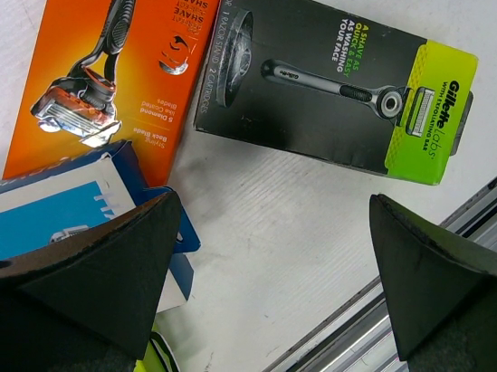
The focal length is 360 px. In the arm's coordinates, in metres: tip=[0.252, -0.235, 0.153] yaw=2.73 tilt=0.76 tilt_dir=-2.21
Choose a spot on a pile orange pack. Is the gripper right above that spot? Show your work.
Pile orange pack: pixel (125, 28)
Where the gripper would land: (248, 155)
Gap right in the picture ≈ -0.081 m
Gap up in the picture ≈ 0.089 m
Picture right, in the arm's axes = (cos(yaw), sin(yaw)) = (cos(2.73), sin(2.73)) = (-0.916, 0.400)
Picture up, in the arm's axes = (-sin(yaw), cos(yaw)) = (-0.400, -0.916)
Move = gap right × picture right + gap up × picture up = -0.081 × (-0.916, 0.400) + 0.089 × (-0.400, -0.916) = (0.039, -0.114) m
Target = tip + move = (0.252, -0.235) + (0.039, -0.114) = (0.291, -0.349) m
Length of the move = √(0.039² + (-0.114)²) = 0.120 m
Lined up (within 0.02 m)? 0.120 ≥ 0.02, so no
